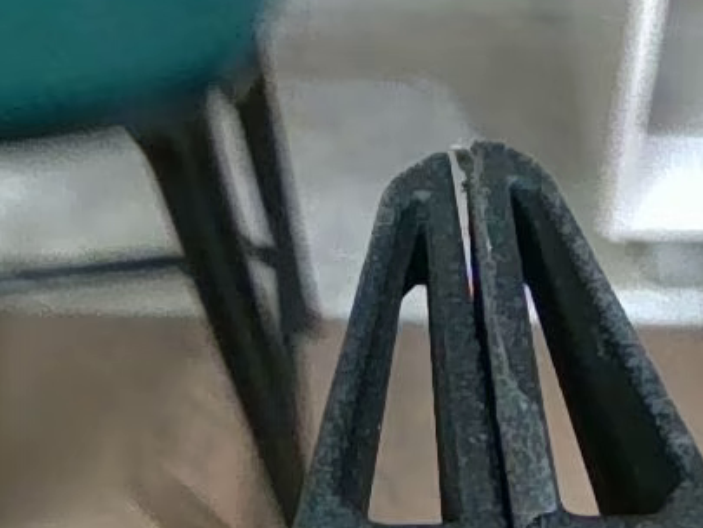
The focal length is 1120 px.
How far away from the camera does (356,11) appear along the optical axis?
1.555m

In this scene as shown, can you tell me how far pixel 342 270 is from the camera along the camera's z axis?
3.875 ft

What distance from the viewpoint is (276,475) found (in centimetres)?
71.6

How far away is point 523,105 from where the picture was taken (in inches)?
54.69

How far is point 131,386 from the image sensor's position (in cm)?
107.6

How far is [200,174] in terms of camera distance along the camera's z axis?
57.8cm

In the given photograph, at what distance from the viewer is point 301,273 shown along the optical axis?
0.926m

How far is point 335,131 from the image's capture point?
4.488 ft
